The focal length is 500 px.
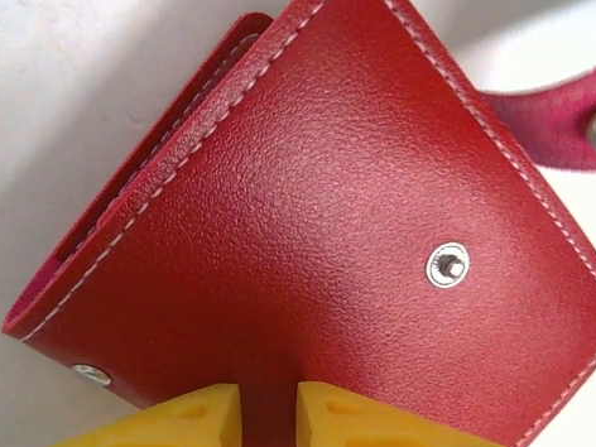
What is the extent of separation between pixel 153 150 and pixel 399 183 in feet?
0.142

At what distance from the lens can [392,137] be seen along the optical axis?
84 mm

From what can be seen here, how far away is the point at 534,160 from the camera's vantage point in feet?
0.340

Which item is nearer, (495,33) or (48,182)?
(48,182)

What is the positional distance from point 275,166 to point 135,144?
28mm

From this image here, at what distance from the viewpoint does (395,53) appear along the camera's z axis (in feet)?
0.262

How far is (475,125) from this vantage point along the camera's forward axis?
0.088 meters

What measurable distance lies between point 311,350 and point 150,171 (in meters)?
0.042

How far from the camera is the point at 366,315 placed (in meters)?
0.090

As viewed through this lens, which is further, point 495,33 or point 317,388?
point 495,33

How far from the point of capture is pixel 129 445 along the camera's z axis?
6.8cm

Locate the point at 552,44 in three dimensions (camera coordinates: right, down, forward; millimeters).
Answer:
(63, -44, 127)

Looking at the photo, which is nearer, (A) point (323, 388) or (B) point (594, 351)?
(A) point (323, 388)

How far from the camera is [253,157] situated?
0.076m

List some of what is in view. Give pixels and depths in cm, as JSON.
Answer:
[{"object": "silver stud", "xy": [447, 264], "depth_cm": 9.3}]

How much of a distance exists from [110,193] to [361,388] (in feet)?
0.191

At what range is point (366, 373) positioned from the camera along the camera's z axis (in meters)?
0.093

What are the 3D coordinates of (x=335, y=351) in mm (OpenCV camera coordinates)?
(7, 23, 90)
